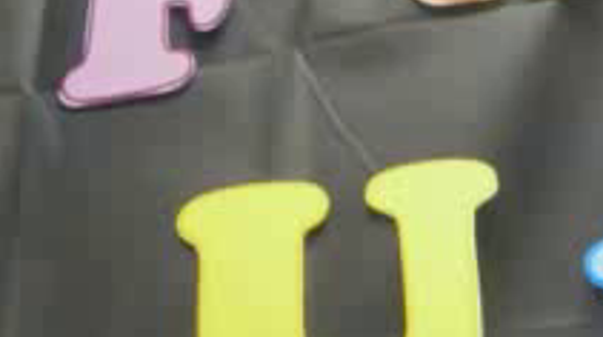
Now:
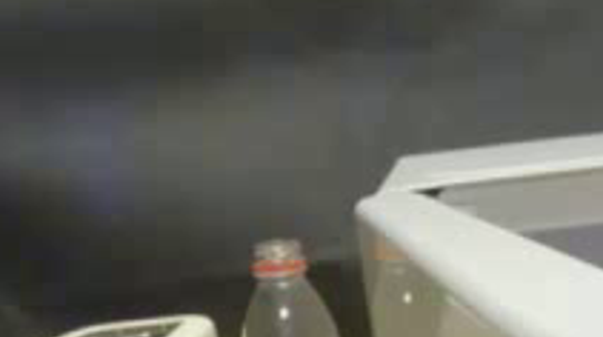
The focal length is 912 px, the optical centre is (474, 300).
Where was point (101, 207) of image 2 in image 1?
out of view
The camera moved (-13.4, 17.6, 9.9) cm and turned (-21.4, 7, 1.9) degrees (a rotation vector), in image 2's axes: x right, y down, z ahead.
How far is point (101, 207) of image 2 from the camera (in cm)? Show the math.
Match in image 1: out of view, so can't triangulate
Estimated depth: about 78.1 cm
